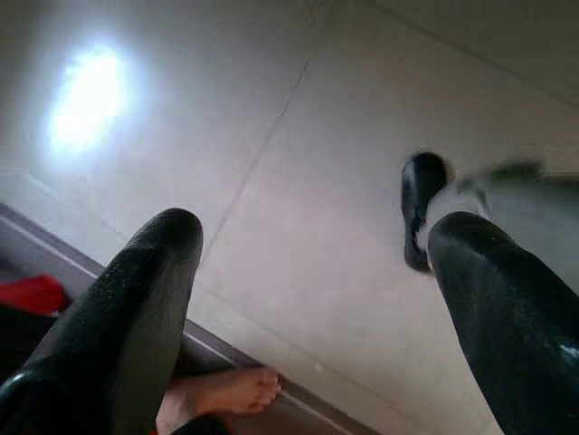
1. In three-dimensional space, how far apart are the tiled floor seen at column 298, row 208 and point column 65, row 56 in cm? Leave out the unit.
53.7
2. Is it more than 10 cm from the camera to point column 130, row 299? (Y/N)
N.
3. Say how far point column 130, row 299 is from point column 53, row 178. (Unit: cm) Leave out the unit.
82.6
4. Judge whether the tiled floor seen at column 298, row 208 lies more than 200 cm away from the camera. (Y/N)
N.
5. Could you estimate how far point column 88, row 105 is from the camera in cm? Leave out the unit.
70.7
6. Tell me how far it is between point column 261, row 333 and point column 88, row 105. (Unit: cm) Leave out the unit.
54.6
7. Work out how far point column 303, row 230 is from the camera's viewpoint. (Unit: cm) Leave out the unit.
65.8
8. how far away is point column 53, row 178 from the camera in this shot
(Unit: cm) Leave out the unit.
74.5
